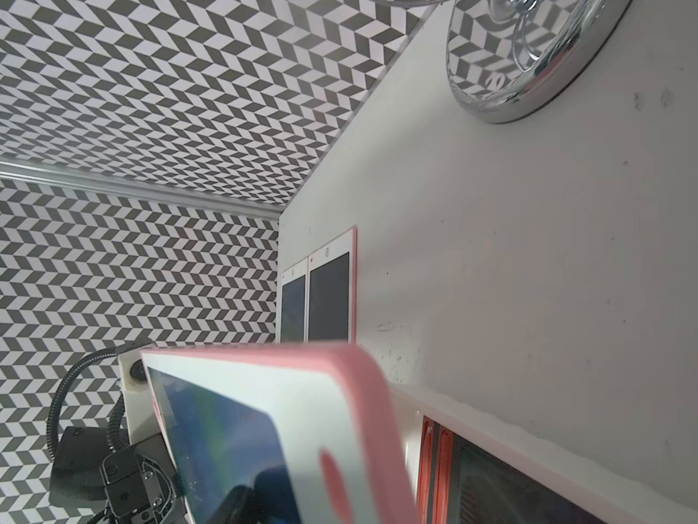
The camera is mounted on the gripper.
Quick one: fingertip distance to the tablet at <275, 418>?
approximately 0.033 m
